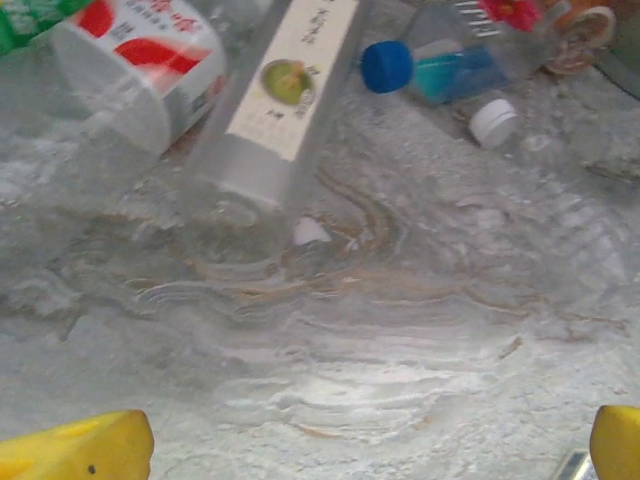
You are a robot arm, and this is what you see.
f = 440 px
Should the operator aim the camera further right or left to push the blue-capped bottle seen at 447,67 out of the frame sooner?
left
Would the centre of the photo get closer to the blue-capped bottle seen at 447,67 if the blue-capped bottle seen at 447,67 were nudged slightly rightward?
no
